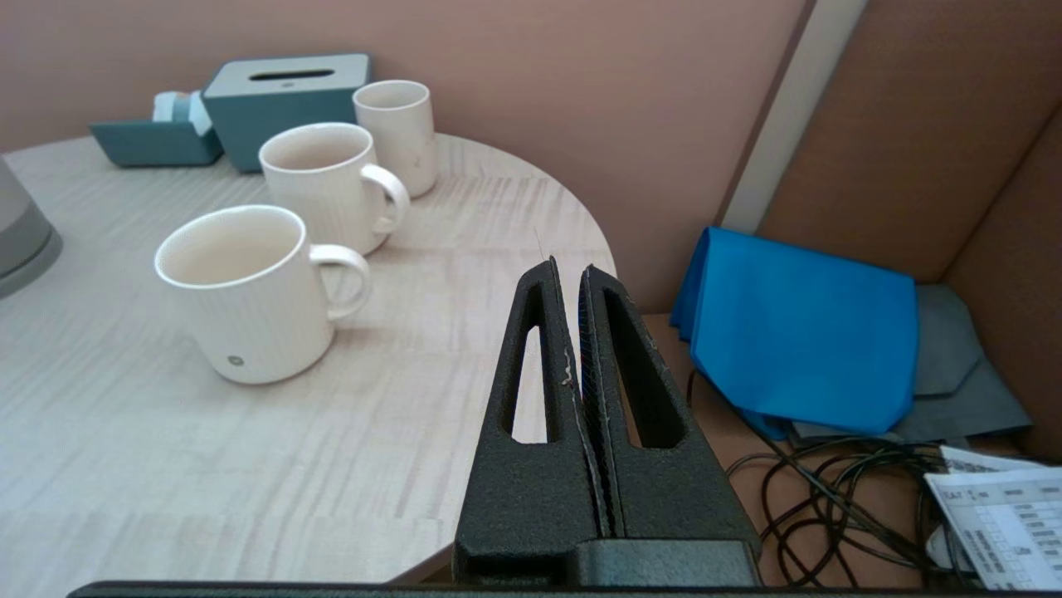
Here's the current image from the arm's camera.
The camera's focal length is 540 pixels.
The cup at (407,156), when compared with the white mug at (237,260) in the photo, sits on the right.
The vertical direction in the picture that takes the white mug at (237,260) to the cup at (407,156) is up.
